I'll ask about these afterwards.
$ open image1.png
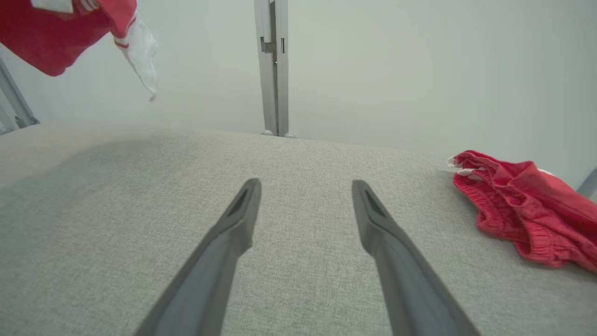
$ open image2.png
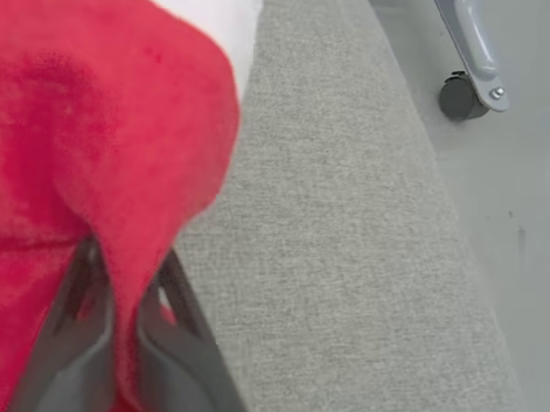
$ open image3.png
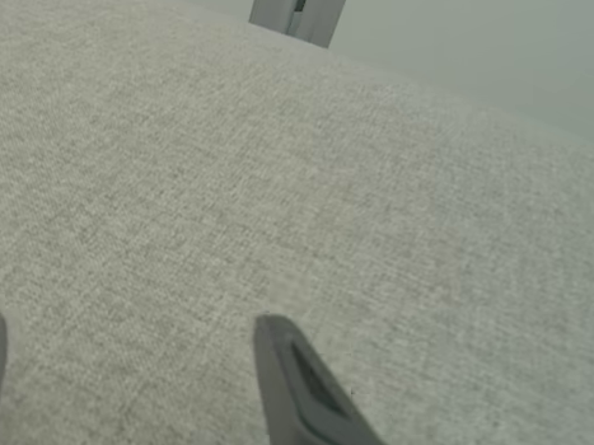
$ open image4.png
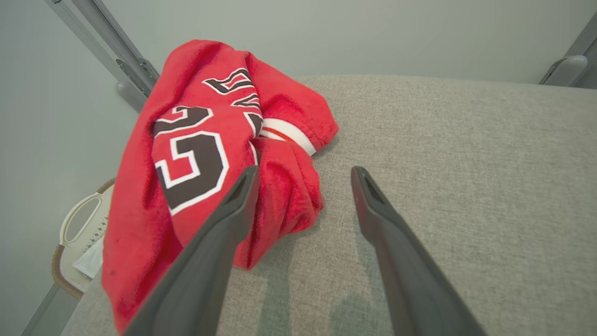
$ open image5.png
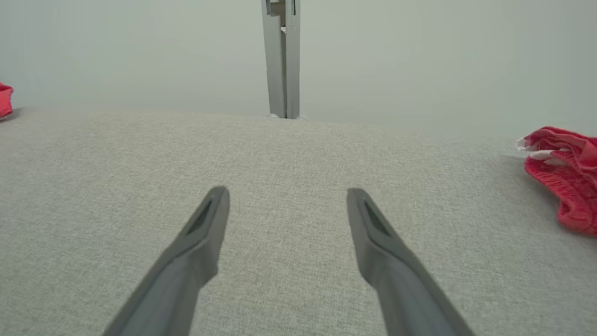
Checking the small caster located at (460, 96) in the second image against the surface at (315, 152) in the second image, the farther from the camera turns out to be the small caster located at (460, 96) in the second image.
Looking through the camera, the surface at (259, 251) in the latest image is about 22.1 centimetres away.
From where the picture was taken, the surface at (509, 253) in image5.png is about 22.5 centimetres away.
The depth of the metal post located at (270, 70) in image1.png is 63.9 centimetres.
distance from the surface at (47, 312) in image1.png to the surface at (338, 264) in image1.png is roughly 22.9 centimetres
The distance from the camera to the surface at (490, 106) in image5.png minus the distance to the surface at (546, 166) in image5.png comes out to 37.4 centimetres.
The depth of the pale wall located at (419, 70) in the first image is 56.8 centimetres.
